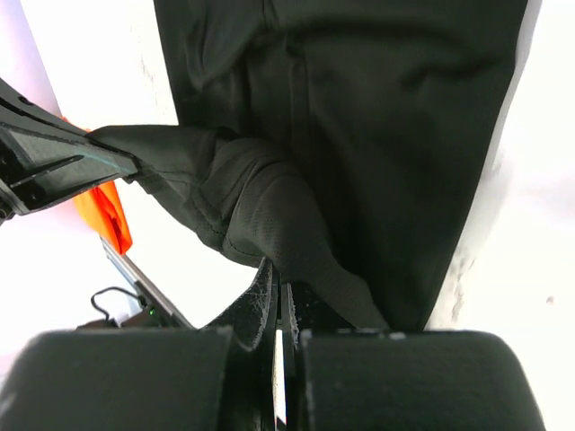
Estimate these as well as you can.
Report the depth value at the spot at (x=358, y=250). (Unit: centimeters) 19.9 cm
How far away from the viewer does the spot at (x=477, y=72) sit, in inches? 4.9 in
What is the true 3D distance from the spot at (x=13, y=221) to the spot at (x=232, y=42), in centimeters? 73.4 cm
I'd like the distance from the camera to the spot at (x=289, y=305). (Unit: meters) 0.094 m
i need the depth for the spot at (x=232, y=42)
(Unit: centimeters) 19.4 cm
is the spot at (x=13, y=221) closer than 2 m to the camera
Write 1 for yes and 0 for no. 1
